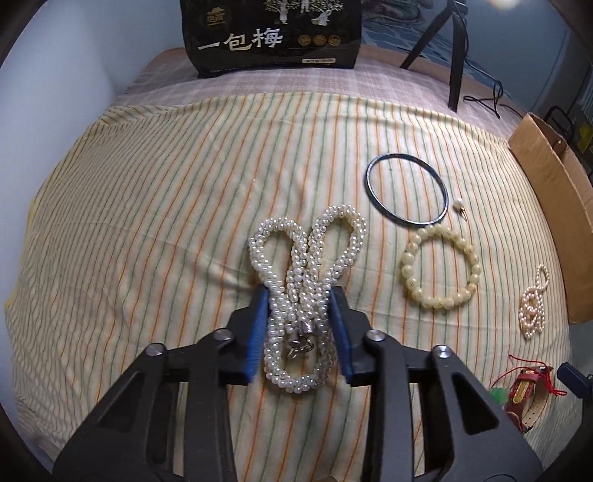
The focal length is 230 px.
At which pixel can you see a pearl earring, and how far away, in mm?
(460,206), 142 mm

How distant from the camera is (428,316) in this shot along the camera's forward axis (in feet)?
0.365

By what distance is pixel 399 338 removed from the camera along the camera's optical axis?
10.7cm

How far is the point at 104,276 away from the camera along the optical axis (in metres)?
0.119

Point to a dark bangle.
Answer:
(406, 193)

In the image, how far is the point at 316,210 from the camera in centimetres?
14.3

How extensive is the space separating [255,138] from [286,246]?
0.323 ft

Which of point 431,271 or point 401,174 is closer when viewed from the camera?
point 431,271

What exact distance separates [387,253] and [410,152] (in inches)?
4.00

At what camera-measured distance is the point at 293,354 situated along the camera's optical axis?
105mm

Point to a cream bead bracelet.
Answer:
[441, 267]

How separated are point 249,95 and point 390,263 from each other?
0.205 m

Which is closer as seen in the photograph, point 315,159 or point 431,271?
point 431,271

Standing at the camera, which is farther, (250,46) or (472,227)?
(250,46)

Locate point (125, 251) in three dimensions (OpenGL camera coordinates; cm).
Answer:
(-12.1, -1.2, -12.7)

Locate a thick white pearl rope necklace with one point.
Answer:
(308, 267)

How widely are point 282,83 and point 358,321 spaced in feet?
0.836

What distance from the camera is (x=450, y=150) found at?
0.571 feet

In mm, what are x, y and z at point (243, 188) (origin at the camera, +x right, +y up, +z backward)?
(-37, 32, -151)

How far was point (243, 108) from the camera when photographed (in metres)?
0.193

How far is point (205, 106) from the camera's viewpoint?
0.640 ft
